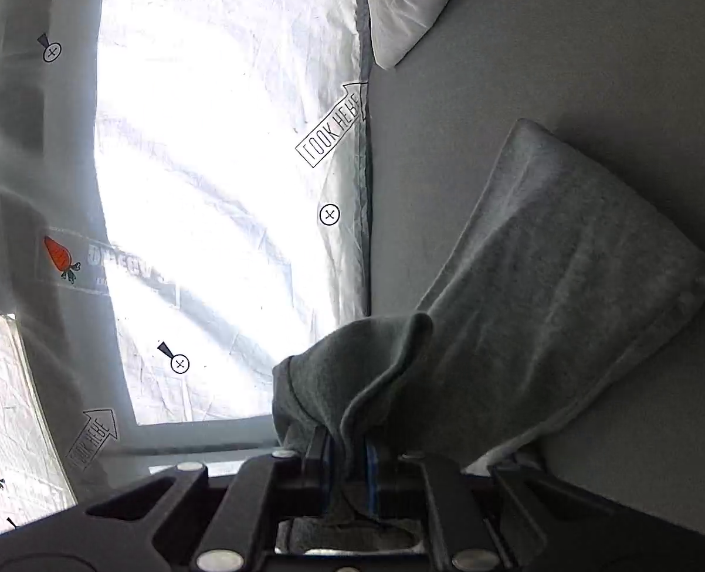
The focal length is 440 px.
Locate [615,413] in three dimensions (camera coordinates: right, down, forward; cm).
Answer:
(11.9, 5.4, 16.5)

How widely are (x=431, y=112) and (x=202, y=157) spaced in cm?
30.9

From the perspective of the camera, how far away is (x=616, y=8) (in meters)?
0.14

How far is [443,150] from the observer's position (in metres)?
0.34

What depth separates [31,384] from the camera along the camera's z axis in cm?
51.7

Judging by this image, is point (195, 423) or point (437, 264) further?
point (195, 423)

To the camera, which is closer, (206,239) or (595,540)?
(595,540)

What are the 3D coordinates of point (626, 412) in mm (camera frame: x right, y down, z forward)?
(120, 52, 157)

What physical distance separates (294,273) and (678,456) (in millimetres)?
516

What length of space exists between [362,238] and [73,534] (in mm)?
540

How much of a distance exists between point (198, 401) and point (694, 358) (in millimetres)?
593

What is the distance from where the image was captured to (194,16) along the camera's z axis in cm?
46.7

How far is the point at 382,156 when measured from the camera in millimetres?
503

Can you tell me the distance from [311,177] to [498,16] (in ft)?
1.23

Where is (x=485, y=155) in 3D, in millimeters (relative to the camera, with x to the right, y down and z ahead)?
(88, -88, 275)

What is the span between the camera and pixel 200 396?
58.2 cm

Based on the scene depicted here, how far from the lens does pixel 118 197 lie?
0.49 metres

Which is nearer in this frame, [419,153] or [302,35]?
[419,153]

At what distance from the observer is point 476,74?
27.2 centimetres

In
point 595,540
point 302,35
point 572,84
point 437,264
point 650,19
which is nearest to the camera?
point 595,540

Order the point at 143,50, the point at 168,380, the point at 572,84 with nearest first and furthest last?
the point at 572,84 < the point at 143,50 < the point at 168,380

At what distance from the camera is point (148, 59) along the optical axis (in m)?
0.47

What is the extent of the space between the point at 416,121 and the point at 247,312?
0.33 m
